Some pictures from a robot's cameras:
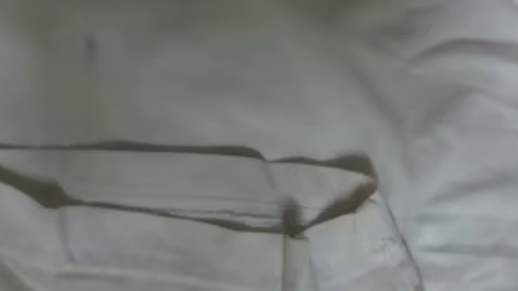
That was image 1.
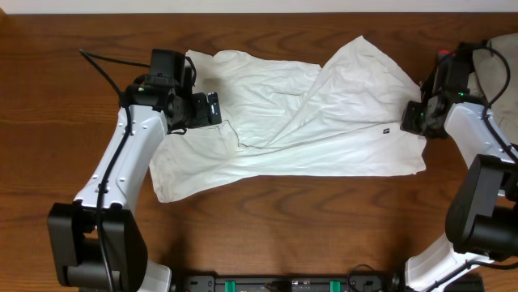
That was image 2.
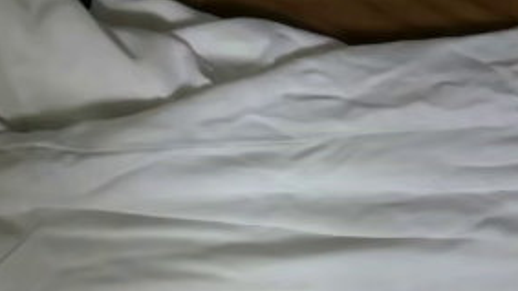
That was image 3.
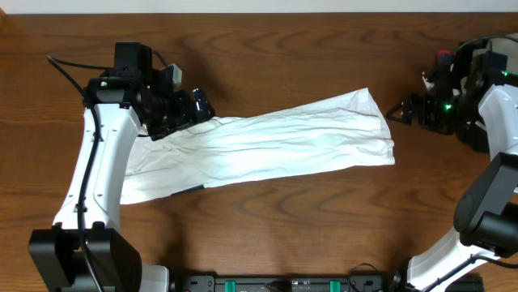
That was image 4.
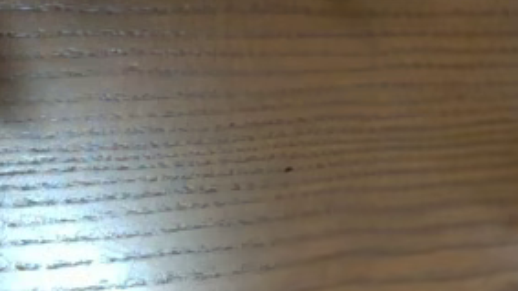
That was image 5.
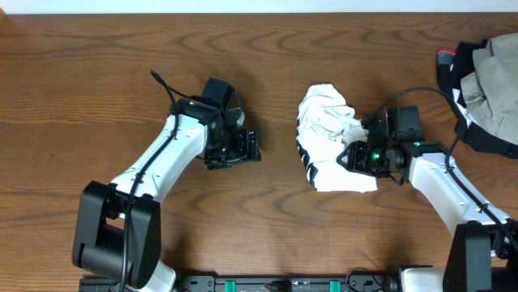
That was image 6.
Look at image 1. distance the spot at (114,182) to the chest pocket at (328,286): 0.085 m
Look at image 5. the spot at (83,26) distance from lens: 0.132 m
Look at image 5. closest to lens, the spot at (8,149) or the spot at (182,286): the spot at (8,149)
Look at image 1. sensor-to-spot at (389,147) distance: 0.219 m
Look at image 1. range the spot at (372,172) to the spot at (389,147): 0.011 m
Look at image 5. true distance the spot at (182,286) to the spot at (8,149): 0.060 m
